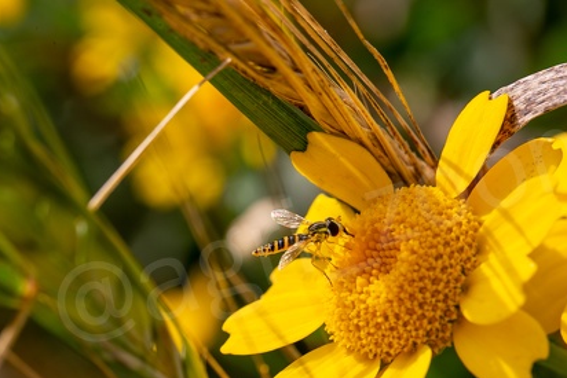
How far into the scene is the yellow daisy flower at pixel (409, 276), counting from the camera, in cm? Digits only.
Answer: 15.2
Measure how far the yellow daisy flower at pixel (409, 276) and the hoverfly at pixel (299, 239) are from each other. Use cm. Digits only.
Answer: 1.5
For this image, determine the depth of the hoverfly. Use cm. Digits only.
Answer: 16.2
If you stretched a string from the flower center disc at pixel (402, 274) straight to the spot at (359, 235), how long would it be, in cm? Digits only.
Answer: 0.7
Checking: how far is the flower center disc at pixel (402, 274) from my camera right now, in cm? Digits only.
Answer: 15.2
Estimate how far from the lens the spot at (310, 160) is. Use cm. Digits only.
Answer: 15.6
